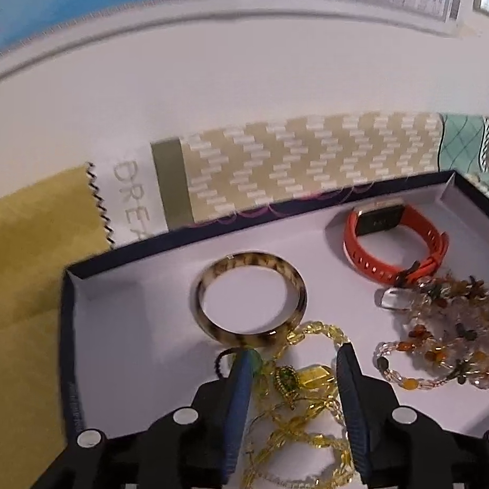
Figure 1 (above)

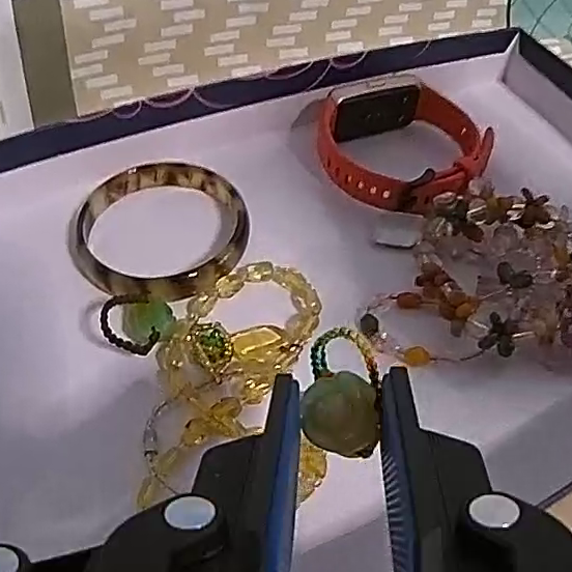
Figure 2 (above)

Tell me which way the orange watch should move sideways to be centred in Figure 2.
Left
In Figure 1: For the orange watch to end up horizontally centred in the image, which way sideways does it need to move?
Left
